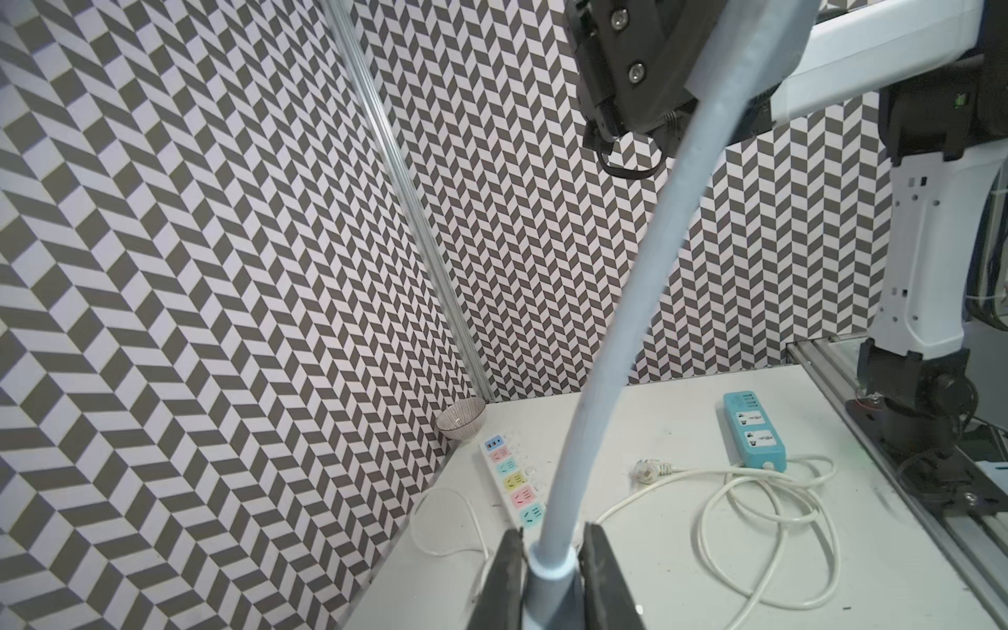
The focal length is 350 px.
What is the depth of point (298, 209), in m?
0.533
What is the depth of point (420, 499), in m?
0.640
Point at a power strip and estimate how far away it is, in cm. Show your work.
Position in the image: (520, 484)
Endpoints: (499, 493), (540, 473)
Span in the image = sqrt((540 - 499)**2 + (493 - 473)**2) = 46 px
Actual span ~ 7.0 cm
Distance = focal length * actual span / span in the image = 350 * 7.0 / 46 = 53.3 cm
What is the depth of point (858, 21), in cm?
25.9
